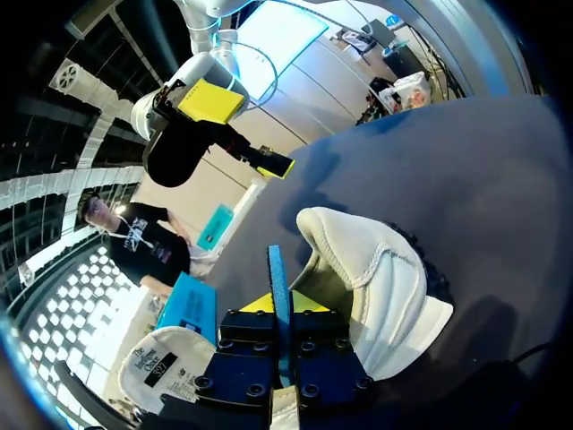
**Question:** Pixel x=378, y=296 closer than 10 centimetres to the lens? Format: JSON
**Answer:** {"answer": true}

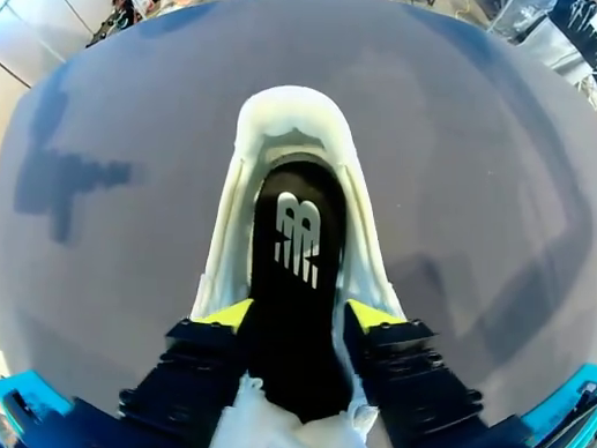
**Question:** Pixel x=122, y=193 closer than 50 centimetres to the lens? Format: JSON
**Answer:** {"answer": true}

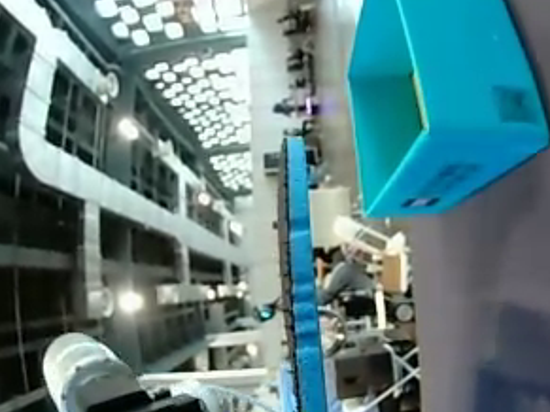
**Question:** Pixel x=297, y=95 closer than 1000 centimetres to the lens? Format: JSON
**Answer:** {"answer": true}

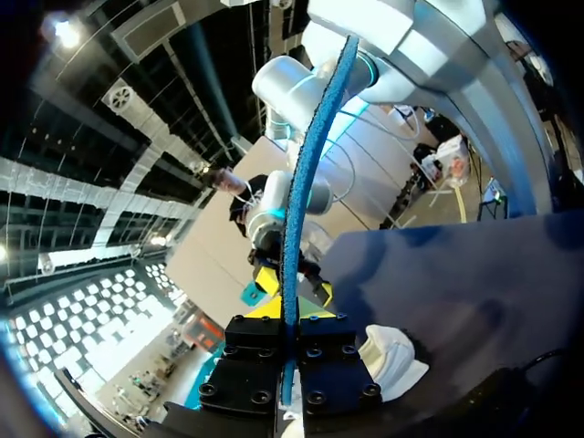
**Question:** Pixel x=409, y=320 closer than 70 centimetres to the lens? Format: JSON
**Answer:** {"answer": true}

